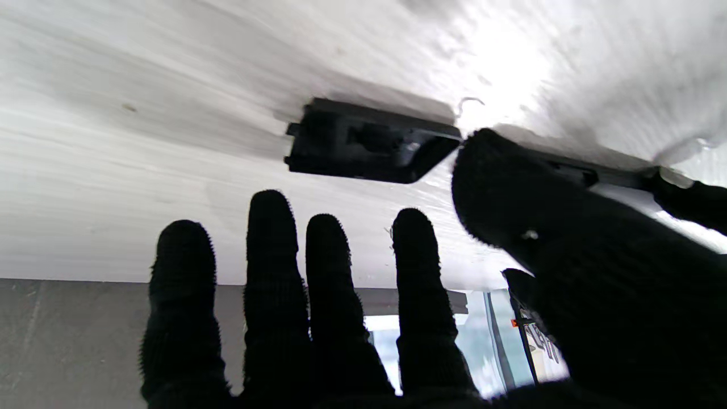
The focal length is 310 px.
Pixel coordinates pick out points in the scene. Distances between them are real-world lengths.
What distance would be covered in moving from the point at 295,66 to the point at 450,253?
28.7 cm

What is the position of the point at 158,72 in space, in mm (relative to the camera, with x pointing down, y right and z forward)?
(-35, -53, 81)

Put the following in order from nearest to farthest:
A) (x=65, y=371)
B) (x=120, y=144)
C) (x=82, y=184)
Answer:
(x=120, y=144)
(x=82, y=184)
(x=65, y=371)

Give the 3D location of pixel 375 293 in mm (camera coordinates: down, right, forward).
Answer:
(167, 31, 587)

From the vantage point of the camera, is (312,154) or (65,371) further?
(65,371)

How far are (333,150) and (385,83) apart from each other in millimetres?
34

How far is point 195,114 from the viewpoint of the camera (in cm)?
9.8

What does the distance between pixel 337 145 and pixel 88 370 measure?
1.275 ft

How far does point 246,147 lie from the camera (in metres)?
0.117

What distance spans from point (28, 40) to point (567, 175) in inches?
7.39

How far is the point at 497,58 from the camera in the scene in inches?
3.38

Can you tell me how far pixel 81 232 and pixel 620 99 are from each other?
0.277m

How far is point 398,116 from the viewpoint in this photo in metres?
0.106

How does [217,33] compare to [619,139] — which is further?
[619,139]

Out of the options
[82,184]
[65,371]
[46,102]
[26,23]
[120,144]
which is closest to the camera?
[26,23]

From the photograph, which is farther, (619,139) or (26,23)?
(619,139)

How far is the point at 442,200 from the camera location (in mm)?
186

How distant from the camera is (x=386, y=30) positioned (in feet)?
0.247

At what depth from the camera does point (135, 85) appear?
0.085 metres

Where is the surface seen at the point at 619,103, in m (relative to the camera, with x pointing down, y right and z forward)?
(-0.037, 0.093, 0.109)

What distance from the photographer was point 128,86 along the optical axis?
0.085 m

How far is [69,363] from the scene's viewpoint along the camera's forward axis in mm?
307
